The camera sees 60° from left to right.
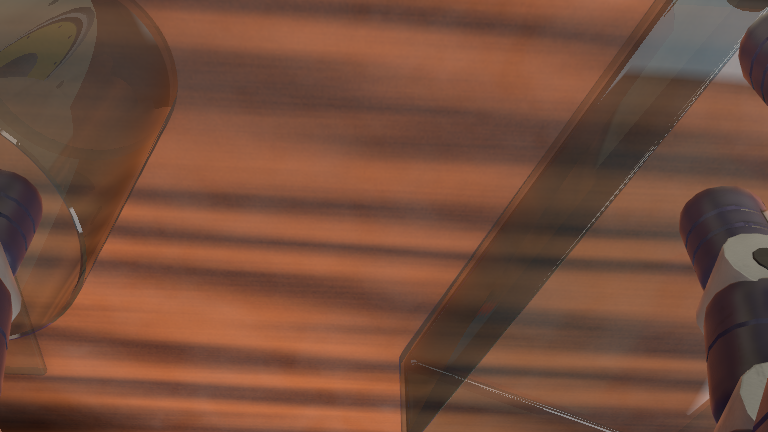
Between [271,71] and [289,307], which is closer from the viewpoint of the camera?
[271,71]

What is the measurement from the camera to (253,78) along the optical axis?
31.6 centimetres

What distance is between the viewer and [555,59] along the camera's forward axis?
12.25 inches

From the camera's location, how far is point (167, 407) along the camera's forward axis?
1.477 feet

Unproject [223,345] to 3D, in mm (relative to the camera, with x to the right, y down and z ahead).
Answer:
(-101, 81, 417)

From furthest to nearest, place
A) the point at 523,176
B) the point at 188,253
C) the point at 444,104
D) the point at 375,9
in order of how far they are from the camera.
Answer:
1. the point at 188,253
2. the point at 523,176
3. the point at 444,104
4. the point at 375,9

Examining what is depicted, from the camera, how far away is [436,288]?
0.391 m

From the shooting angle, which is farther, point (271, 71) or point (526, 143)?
point (526, 143)

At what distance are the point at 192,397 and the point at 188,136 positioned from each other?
0.199 meters

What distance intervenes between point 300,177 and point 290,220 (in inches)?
1.12

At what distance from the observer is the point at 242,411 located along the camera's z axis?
1.486ft

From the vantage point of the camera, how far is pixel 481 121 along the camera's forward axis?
0.329 meters

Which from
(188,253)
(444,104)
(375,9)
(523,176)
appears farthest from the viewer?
(188,253)

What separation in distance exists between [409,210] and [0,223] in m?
0.210

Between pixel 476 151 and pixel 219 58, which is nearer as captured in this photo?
pixel 219 58

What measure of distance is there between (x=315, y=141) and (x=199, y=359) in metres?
0.178

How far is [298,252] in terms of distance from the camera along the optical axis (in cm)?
37.5

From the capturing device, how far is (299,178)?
0.348 metres

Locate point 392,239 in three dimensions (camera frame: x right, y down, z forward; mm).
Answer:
(5, 13, 370)

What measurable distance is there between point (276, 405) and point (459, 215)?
0.193 metres

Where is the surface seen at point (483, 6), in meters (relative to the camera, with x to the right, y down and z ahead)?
(0.045, -0.094, 0.297)

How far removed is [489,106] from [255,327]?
0.198 metres

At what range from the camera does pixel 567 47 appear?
308mm
